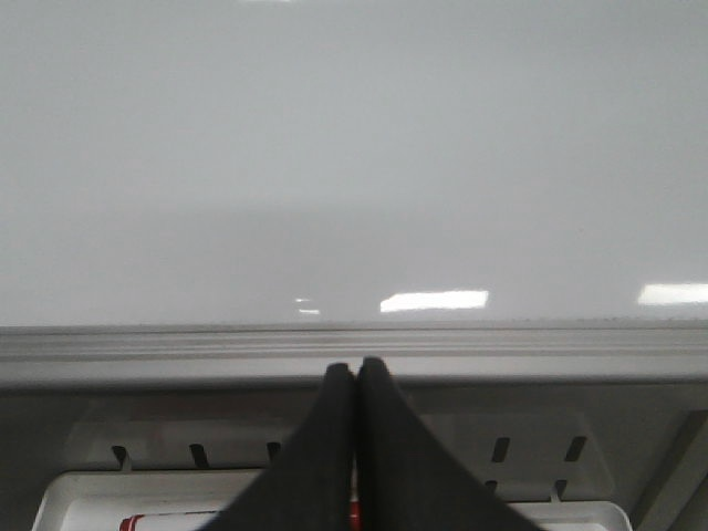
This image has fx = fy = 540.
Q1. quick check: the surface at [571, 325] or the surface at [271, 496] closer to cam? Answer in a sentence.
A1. Pretty sure it's the surface at [271, 496].

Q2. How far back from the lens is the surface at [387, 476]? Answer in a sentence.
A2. It's roughly 73 mm from the lens.

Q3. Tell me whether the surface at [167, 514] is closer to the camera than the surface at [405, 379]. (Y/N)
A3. N.

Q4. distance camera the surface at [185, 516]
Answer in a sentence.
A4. Its depth is about 282 mm.

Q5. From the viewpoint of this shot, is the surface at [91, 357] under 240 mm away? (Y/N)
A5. Y.

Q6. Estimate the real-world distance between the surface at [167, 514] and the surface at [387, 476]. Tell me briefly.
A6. About 256 mm, straight-line.

